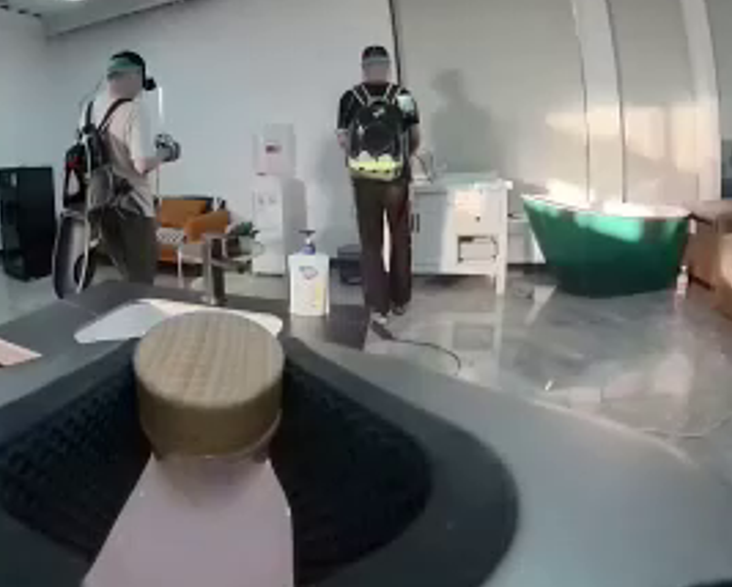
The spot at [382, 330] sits 2638 millimetres from the camera.
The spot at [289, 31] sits 3103 millimetres from the camera.
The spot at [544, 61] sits 3123 millimetres from the camera.
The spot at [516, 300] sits 3065 millimetres from the camera.
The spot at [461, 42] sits 3125 millimetres from the camera.
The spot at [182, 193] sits 3700 millimetres from the camera.
